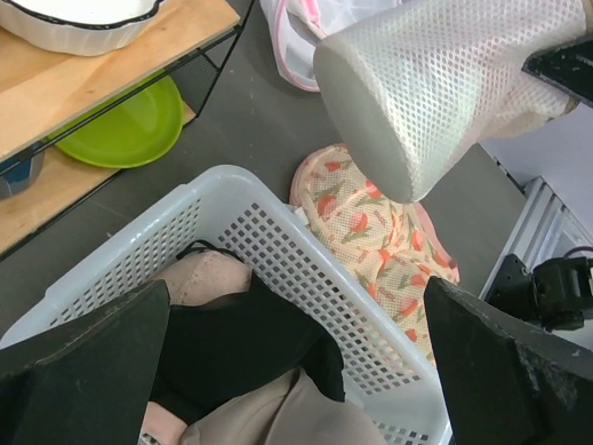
[request] Find the depth of the spot at pixel [321, 284].
[reply] 0.451 m
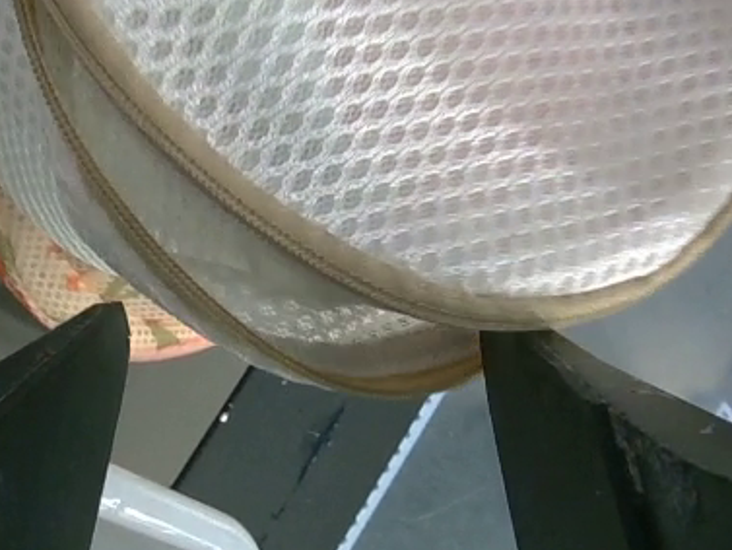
[request] Find the depth of the spot at pixel [309, 160].
[reply] 0.107 m
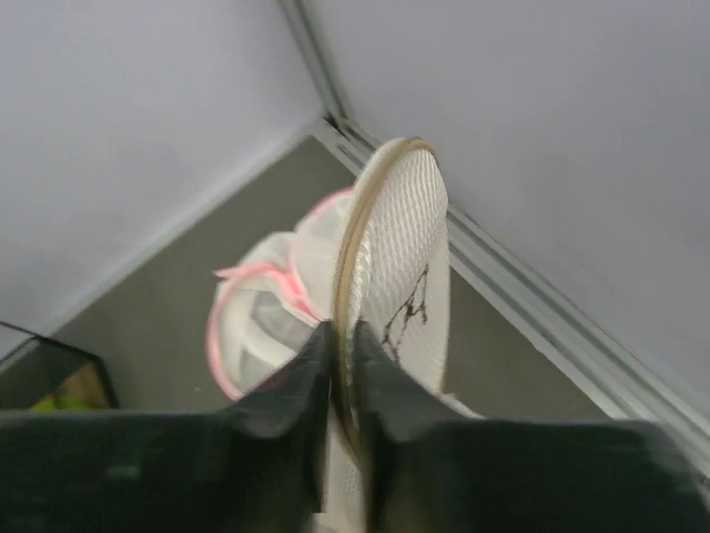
[request] Find the depth of the spot at pixel [170, 29].
[reply] 0.487 m
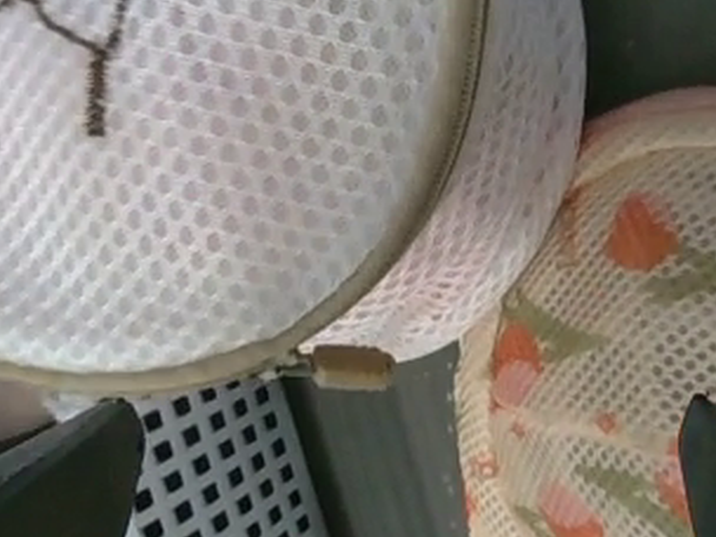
[request] Find the depth of the spot at pixel [380, 486].
[reply] 0.349 m
